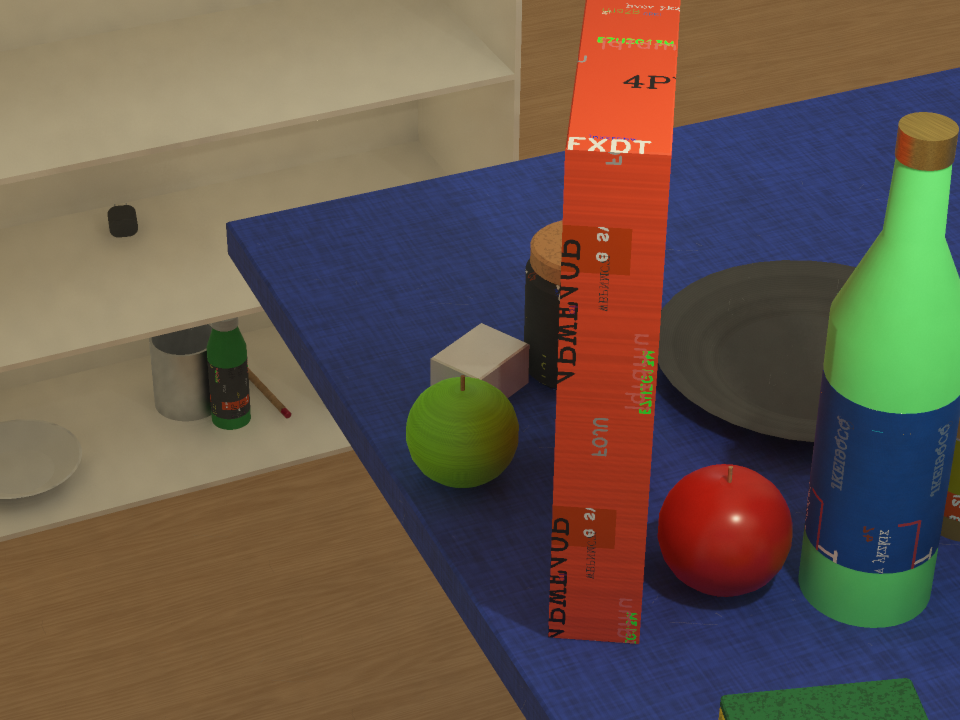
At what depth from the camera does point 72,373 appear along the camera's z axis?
2613 mm

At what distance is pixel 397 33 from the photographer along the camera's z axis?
2.401 metres

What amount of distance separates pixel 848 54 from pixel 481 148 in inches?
40.69

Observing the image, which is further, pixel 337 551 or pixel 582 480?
pixel 337 551

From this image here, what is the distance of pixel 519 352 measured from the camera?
1431 millimetres

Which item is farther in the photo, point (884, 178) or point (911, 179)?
point (884, 178)

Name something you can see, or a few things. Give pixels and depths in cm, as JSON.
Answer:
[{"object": "box", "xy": [611, 314], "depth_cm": 112.6}]

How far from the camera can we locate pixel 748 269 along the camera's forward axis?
5.040ft

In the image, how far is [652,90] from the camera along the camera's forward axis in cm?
112.3

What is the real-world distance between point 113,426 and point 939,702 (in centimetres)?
147.7

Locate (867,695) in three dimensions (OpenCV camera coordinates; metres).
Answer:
(0.202, 0.175, 1.167)

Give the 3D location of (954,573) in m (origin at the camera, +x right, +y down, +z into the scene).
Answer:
(0.276, 0.124, 1.303)

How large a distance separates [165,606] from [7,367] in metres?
0.291

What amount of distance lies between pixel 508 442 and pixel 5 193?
1.255m

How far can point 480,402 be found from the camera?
1.334 meters

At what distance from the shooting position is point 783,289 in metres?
1.529

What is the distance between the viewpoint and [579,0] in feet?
11.330

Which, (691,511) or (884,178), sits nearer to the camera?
(691,511)
